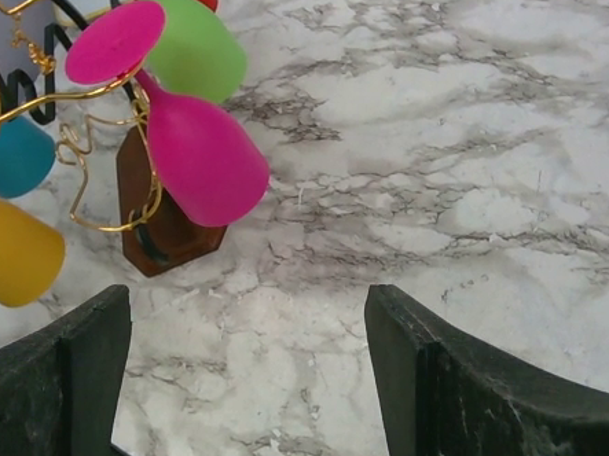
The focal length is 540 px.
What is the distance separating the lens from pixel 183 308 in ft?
1.835

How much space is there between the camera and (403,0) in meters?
0.621

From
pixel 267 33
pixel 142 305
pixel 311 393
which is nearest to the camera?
pixel 311 393

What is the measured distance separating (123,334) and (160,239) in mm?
419

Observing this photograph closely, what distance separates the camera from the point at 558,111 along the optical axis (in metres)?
0.501

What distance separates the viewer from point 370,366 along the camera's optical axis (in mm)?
469

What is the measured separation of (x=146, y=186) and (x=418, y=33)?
1.142 feet

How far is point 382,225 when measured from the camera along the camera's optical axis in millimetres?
517

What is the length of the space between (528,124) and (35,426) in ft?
1.664

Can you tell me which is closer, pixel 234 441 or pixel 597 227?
pixel 597 227

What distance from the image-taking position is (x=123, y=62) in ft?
1.058

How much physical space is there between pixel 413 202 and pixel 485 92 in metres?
0.133

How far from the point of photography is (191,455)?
49.3 centimetres

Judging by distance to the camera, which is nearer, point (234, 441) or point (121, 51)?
point (121, 51)

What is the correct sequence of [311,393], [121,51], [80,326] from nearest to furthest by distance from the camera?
[80,326] < [121,51] < [311,393]

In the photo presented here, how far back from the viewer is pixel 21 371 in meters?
0.084

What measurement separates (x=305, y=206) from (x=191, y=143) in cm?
18.9

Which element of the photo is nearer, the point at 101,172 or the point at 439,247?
the point at 439,247

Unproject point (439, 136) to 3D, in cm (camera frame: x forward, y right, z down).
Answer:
(53.5, 13.1, -8.9)

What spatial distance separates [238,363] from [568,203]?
0.325 m

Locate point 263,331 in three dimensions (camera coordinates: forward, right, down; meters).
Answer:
(0.517, -0.040, 0.099)

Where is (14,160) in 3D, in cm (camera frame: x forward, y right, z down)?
(51.2, -28.4, -6.7)

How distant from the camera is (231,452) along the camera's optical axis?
48.1 centimetres
